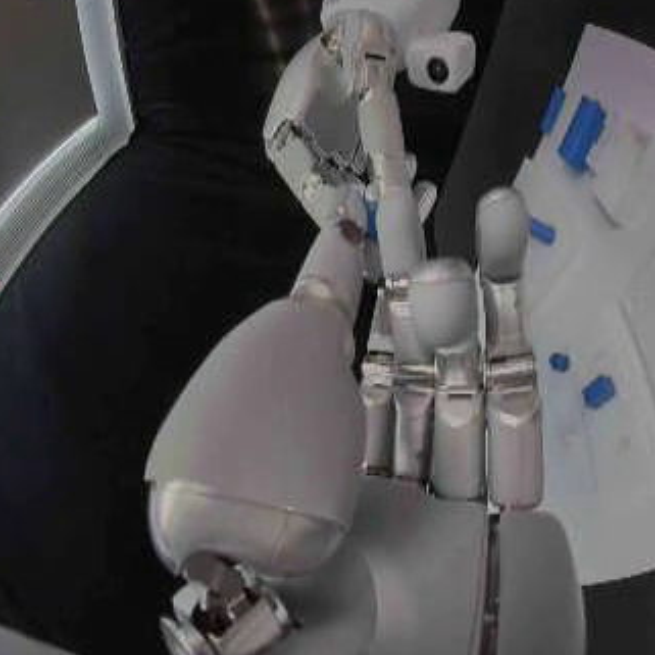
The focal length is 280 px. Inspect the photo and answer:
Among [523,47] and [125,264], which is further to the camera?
[125,264]

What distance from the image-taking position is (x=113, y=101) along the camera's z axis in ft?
3.331

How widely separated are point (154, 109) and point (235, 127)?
506 mm

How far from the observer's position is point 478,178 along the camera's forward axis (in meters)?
0.468

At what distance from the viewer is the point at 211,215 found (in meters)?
1.050

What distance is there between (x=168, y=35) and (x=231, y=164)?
0.592 metres

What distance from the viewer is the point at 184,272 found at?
0.937 meters

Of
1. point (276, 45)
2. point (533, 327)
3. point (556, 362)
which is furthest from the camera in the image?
point (276, 45)

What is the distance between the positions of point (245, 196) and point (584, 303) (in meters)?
1.181

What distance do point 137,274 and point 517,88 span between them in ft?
3.862

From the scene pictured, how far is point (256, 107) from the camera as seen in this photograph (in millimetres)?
1069

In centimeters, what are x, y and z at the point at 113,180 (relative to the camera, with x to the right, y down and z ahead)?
(-104.0, -55.0, 104.3)

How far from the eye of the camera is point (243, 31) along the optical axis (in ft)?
2.742

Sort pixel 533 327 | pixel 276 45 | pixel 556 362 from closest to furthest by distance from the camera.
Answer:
1. pixel 556 362
2. pixel 533 327
3. pixel 276 45

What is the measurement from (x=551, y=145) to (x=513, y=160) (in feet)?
0.370

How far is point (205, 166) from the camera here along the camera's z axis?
1154mm

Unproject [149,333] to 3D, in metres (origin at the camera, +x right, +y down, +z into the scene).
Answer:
(-0.594, 0.021, 0.829)

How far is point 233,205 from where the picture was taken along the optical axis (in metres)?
1.090

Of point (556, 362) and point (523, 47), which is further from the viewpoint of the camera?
point (523, 47)

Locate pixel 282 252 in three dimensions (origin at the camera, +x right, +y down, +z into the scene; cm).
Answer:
(-17.2, -23.0, 104.1)

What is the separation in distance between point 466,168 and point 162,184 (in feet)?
3.974

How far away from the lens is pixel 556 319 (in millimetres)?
219

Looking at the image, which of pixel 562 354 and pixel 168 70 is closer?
pixel 562 354
